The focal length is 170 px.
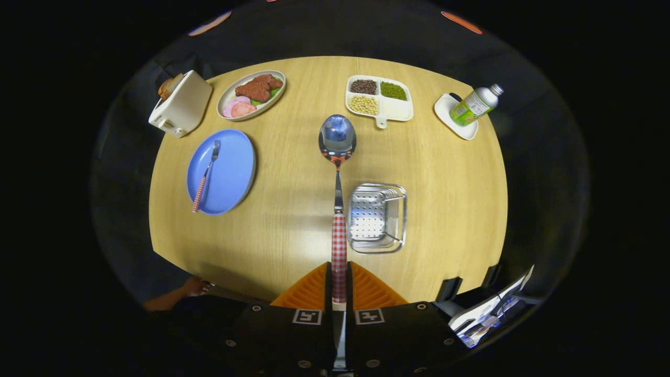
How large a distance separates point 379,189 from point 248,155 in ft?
0.92

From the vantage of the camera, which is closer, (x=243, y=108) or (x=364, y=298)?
(x=364, y=298)

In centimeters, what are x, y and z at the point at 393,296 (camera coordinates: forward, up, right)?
(8.2, -6.9, 3.2)

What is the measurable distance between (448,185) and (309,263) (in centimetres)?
33.8

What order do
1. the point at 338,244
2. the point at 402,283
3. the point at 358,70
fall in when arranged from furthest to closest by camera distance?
1. the point at 358,70
2. the point at 402,283
3. the point at 338,244

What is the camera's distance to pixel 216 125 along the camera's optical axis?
340 millimetres

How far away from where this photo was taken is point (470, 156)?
1.056 ft

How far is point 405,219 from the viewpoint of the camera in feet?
1.00

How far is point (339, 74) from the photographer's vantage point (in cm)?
35.2

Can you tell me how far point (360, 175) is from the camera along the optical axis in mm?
318

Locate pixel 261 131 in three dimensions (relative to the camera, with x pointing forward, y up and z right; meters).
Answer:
(0.335, 0.167, -0.177)

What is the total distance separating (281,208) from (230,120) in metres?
0.29

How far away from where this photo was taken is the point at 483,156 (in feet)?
1.06

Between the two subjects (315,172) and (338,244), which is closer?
(338,244)

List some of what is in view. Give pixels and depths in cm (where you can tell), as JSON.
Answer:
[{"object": "steel spoon", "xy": [338, 156], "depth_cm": 18.3}, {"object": "square wire cutlery holder", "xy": [376, 217]}, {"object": "round blue plate", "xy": [233, 173], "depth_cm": 31.8}, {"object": "bottle", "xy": [475, 106]}, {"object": "matching fork", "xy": [203, 179], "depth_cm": 29.2}]

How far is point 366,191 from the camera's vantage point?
31.4 cm

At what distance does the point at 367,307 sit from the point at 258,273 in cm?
31.9

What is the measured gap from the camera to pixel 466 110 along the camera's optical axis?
268 millimetres
